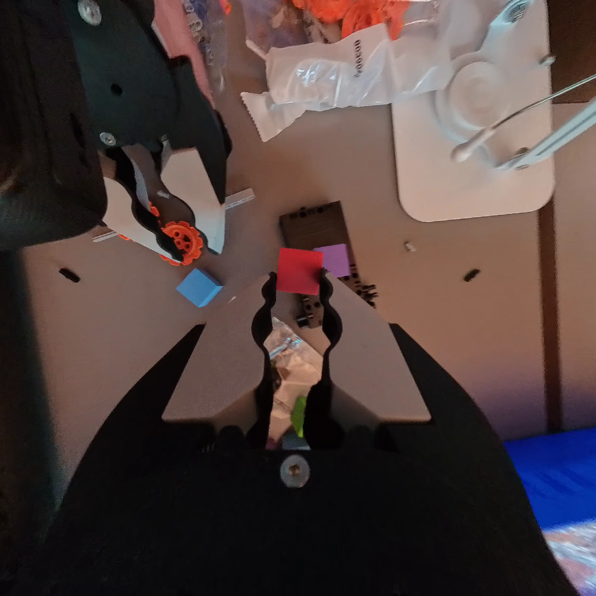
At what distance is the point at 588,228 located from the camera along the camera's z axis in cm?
27.3

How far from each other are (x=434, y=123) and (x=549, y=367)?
0.292m

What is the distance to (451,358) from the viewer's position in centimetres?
26.7

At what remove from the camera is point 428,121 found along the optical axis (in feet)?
0.812

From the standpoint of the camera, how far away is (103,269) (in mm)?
230

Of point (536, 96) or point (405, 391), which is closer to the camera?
point (405, 391)

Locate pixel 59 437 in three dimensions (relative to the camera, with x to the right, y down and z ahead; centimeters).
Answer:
(-22.3, 13.0, 23.4)

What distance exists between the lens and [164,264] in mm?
235

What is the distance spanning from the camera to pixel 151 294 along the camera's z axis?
0.774 feet

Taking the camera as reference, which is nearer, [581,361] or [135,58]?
[135,58]

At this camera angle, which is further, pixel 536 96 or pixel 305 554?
pixel 536 96

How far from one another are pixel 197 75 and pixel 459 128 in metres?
0.245

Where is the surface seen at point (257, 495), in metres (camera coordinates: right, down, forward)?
(-0.007, 0.036, 0.046)

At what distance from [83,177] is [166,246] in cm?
14.2

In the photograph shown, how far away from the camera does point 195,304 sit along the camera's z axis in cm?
24.0

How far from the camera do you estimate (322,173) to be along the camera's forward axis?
0.245 metres

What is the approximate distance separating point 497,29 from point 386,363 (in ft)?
1.201

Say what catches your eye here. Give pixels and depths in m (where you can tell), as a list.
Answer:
- red cube (299, 271): 0.145 m
- orange gear (181, 242)
- blue cube (199, 287): 0.216 m
- purple cube (336, 259): 0.192 m
